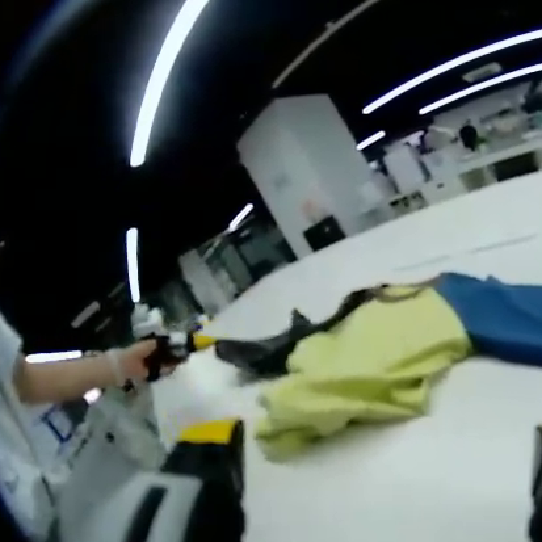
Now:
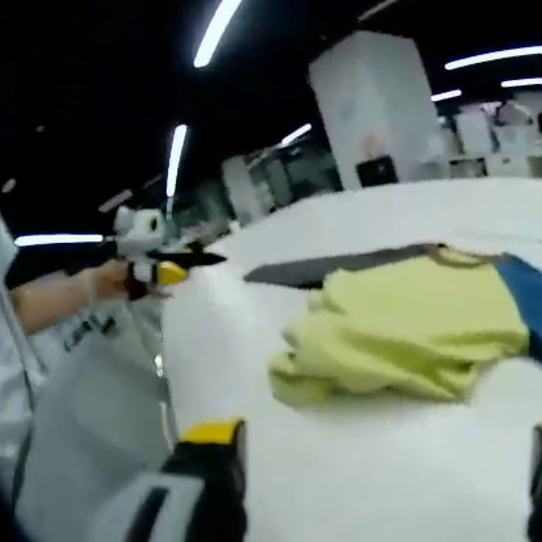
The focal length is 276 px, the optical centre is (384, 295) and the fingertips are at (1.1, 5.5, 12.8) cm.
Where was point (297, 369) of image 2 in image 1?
[273, 427]
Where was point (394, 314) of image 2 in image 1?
[352, 358]
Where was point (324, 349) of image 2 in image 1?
[292, 404]
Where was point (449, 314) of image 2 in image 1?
[398, 342]
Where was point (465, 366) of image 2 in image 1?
[416, 382]
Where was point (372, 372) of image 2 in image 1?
[335, 411]
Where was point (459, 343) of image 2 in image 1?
[409, 363]
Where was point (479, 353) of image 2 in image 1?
[428, 367]
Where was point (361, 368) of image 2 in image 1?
[326, 410]
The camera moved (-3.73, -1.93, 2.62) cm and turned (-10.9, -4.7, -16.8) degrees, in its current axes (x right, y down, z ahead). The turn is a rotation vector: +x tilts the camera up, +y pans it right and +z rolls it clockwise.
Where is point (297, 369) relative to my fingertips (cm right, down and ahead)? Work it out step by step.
Match in image 1: (273, 427)
Lens distortion: too large to triangulate
Depth by eye: about 23.1 cm
Right of the camera: about -7.7 cm
Down from the camera: about 6.5 cm
From the fingertips = (right, down, depth) - fingertips = (-7.7, 6.5, 23.1) - (1.1, 5.5, 12.8) = (-8.8, 1.0, 10.3) cm
Would closing now pinch that exact spot? no
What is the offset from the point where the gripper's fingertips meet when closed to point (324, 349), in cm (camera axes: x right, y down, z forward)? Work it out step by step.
Match in image 1: (292, 404)
Lens distortion: too large to triangulate
Depth by eye: about 21.5 cm
Right of the camera = (x - centre x) * depth / focal length = (324 - 384) * 21.5 / 276 = -4.7 cm
Down from the camera = (y - centre y) * depth / focal length = (349 - 295) * 21.5 / 276 = 4.2 cm
From the fingertips = (right, down, depth) - fingertips = (-4.7, 4.2, 21.5) - (1.1, 5.5, 12.8) = (-5.8, -1.3, 8.7) cm
Would closing now pinch that exact spot? no
